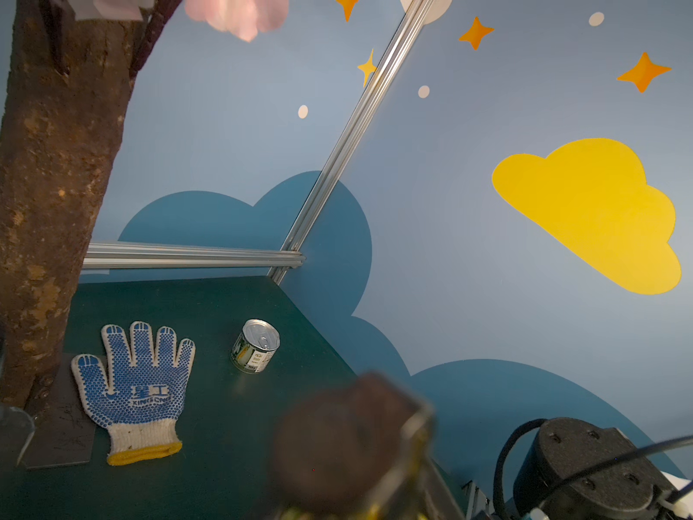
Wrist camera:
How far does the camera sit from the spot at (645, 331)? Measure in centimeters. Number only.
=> 48.1
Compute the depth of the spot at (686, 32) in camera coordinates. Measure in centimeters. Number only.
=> 46.7
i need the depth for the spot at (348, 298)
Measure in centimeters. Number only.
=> 75.2
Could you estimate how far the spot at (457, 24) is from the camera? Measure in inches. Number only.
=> 24.6
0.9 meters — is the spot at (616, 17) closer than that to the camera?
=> Yes
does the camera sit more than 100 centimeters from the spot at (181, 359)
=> No
